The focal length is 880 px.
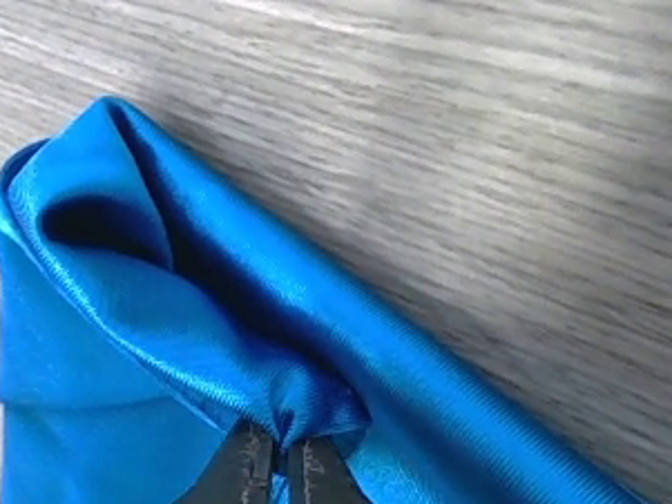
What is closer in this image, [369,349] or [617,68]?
[617,68]

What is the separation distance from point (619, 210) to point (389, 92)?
0.120ft

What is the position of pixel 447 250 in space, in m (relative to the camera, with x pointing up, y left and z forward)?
(0.000, -0.016, 0.127)

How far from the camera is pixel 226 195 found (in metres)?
0.149

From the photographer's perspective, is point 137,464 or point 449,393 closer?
point 449,393

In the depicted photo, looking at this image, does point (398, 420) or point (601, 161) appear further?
point (398, 420)

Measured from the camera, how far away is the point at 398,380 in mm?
132

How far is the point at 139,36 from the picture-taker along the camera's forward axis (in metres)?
0.159

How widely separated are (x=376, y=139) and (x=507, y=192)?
0.074 ft

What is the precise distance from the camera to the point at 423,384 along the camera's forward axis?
5.11 inches

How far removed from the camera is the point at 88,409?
17.7cm

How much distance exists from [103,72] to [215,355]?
0.208 feet

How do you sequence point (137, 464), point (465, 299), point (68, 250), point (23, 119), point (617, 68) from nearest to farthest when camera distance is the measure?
1. point (617, 68)
2. point (465, 299)
3. point (68, 250)
4. point (137, 464)
5. point (23, 119)

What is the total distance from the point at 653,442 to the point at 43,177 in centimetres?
10.8

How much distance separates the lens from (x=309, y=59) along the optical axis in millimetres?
134

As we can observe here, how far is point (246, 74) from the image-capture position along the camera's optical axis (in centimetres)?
14.4

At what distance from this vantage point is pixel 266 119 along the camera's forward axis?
143 millimetres

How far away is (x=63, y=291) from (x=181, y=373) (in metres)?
0.029

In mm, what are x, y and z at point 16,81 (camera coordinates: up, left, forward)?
(37, 70, 191)

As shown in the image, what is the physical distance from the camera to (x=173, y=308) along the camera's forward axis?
147 mm

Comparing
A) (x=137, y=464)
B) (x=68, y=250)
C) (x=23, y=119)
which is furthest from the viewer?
(x=23, y=119)

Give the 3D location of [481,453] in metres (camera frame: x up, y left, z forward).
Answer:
(-0.030, -0.021, 0.127)

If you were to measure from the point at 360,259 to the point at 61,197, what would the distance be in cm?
5.5
